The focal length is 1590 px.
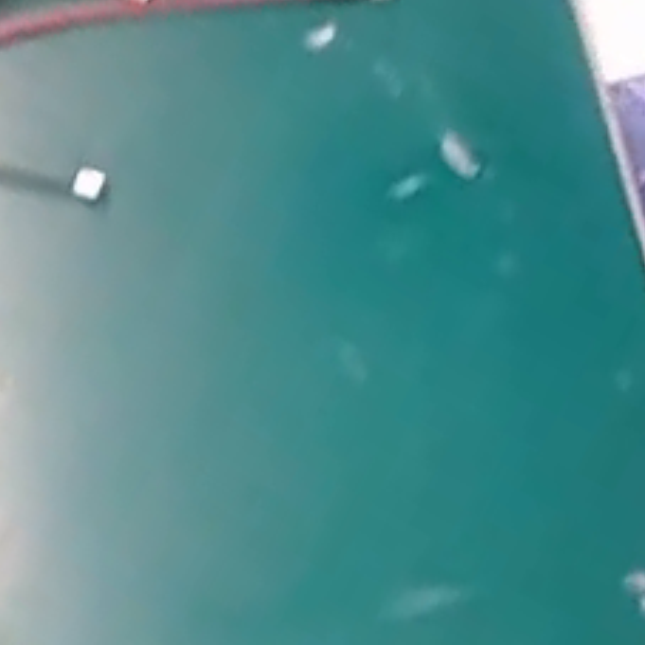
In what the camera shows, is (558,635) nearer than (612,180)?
Yes

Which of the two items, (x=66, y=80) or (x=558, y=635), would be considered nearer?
(x=558, y=635)

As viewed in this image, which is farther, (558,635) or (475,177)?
(475,177)

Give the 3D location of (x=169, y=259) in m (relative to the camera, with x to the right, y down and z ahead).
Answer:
(-0.029, -0.012, 0.299)

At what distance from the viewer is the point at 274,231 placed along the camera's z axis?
303 millimetres

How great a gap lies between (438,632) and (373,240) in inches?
2.97

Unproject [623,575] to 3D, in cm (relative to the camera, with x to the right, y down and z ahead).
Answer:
(5.2, 4.4, 27.7)

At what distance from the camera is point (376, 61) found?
0.316m

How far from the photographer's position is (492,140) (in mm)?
309

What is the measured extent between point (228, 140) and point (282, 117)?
0.46 inches

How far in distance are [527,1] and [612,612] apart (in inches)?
4.91

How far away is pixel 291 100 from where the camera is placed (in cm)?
31.3

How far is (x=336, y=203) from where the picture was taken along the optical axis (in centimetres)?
30.6

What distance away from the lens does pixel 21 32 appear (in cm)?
31.7

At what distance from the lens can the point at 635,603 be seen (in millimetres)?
275

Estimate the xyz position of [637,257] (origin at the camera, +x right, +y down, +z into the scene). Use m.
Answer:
(0.059, -0.012, 0.300)

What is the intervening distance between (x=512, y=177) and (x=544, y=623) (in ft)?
0.281

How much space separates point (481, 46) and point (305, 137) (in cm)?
4.1

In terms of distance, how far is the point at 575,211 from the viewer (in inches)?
11.97

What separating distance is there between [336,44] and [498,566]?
109mm

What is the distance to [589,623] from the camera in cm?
27.4
